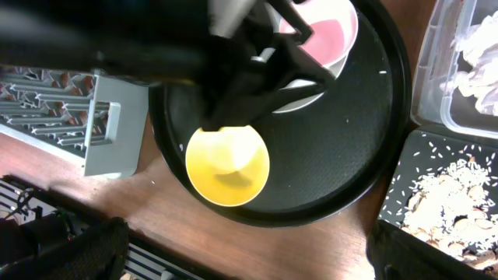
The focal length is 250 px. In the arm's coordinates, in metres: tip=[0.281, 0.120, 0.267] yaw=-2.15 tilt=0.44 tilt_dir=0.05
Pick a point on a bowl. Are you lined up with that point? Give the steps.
Bowl: at (227, 165)
Spot straight below the gripper: (300, 149)
Gap right in the image ≈ -0.109 m
Gap up in the image ≈ -0.027 m
Image right, in the arm's axes = (cos(yaw), sin(yaw)) = (cos(-2.15), sin(-2.15)) = (-0.547, -0.837)
Image up, in the arm's axes = (-sin(yaw), cos(yaw)) = (0.837, -0.547)
Move = gap right × image right + gap up × image up = -0.109 × (-0.547, -0.837) + (-0.027) × (0.837, -0.547) = (0.037, 0.106) m
Goal = tip + move = (0.281, 0.120) + (0.037, 0.106) = (0.318, 0.226) m
Distance to move = √(0.037² + 0.106²) = 0.112 m
Lined up (within 0.02 m)? 0.112 ≥ 0.02, so no
